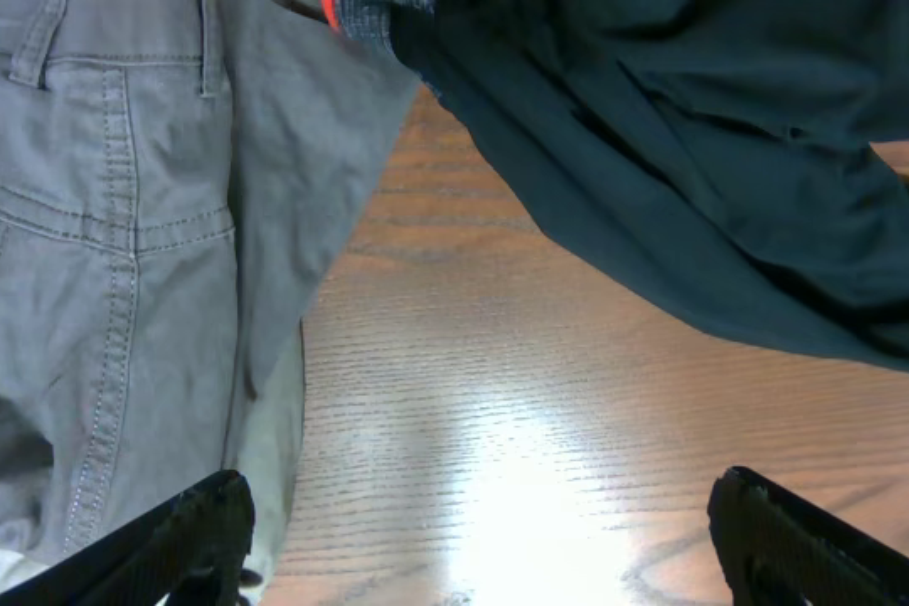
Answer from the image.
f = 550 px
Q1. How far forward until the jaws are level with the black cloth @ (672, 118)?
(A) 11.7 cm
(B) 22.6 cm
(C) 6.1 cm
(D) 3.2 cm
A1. B

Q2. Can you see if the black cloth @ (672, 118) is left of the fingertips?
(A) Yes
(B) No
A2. B

